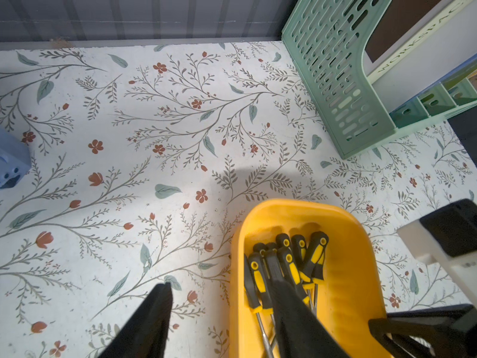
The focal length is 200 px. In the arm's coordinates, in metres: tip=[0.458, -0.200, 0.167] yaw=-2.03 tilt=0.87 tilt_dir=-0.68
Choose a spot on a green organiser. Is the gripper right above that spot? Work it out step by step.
Green organiser: at (328, 30)
Spot straight below the gripper: (187, 274)
Gap right in the image ≈ 0.183 m
Gap up in the image ≈ 0.312 m
Image right, in the arm's axes = (cos(yaw), sin(yaw)) = (cos(-2.03), sin(-2.03)) = (-0.443, -0.896)
Image up, in the arm's axes = (-sin(yaw), cos(yaw)) = (0.896, -0.443)
Move = gap right · image right + gap up · image up = 0.183 · (-0.443, -0.896) + 0.312 · (0.896, -0.443) = (0.198, -0.302) m
Target = tip + move = (0.458, -0.200) + (0.198, -0.302) = (0.656, -0.502) m
Length of the move = √(0.198² + (-0.302)²) = 0.361 m
Lined up (within 0.02 m)? 0.361 ≥ 0.02, so no
